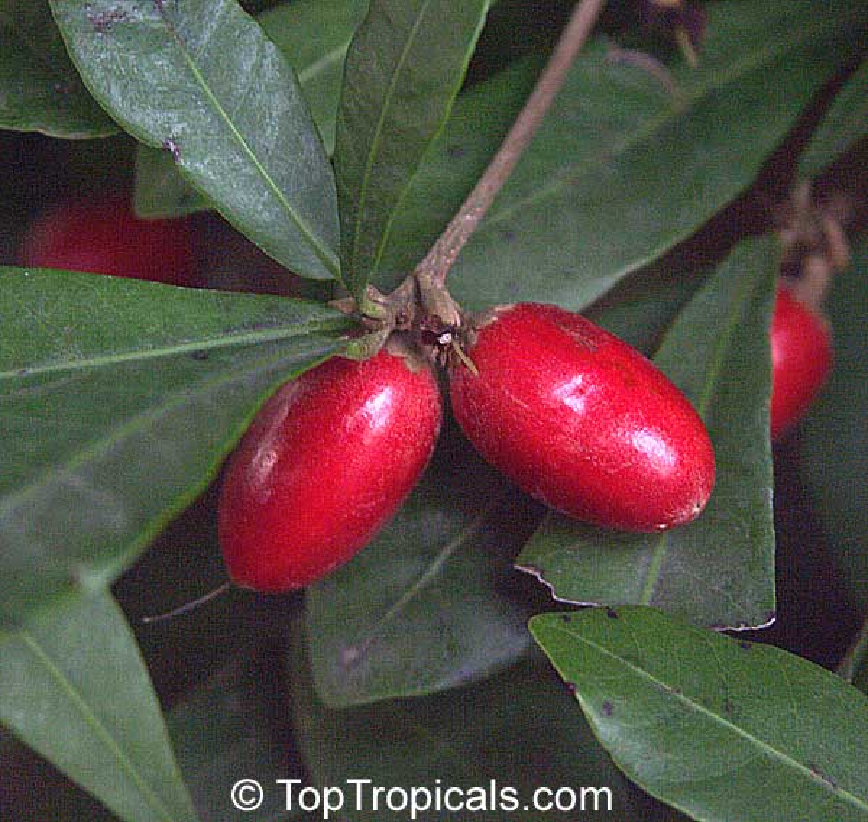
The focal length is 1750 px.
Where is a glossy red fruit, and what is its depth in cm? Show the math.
Position in the image: (583, 420)
Edge pixels: (473, 345), (702, 504)
Span in the image = sqrt((702 - 473)^2 + (504 - 345)^2) = 279 px
Physical span ≈ 2.3 cm
Distance from the camera = focal length * physical span / span in the image = 1750 * 2.3 / 279 = 14.4 cm
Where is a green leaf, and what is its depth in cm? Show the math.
Position in the image: (742, 485)
Edge pixels: (650, 604), (771, 242)
Span in the image = sqrt((771 - 650)^2 + (604 - 242)^2) = 382 px
Physical span ≈ 3.5 cm
Distance from the camera = focal length * physical span / span in the image = 1750 * 3.5 / 382 = 16.0 cm
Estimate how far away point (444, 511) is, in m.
0.168
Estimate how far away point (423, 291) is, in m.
0.152
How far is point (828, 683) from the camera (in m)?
0.148
